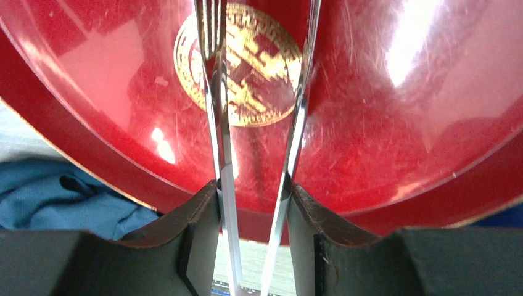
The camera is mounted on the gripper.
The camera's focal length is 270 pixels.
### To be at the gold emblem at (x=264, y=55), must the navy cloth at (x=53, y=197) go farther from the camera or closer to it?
closer

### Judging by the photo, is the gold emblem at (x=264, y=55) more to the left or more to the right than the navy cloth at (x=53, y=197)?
right

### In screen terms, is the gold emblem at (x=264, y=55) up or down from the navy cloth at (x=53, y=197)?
up

